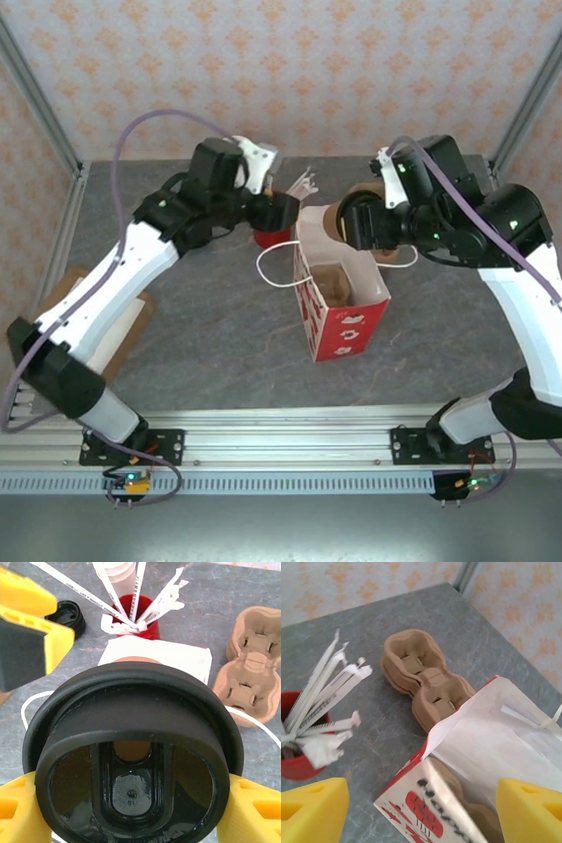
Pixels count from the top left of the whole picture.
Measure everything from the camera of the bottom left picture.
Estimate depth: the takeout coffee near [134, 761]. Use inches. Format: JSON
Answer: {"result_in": 3.3}
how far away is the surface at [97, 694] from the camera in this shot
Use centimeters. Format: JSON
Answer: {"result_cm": 8.0}
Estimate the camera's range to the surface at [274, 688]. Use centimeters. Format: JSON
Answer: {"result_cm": 38.0}
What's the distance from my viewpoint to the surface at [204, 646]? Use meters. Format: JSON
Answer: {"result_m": 0.517}
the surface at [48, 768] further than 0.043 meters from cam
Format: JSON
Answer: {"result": true}
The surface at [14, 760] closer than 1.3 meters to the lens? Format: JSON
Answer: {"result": true}
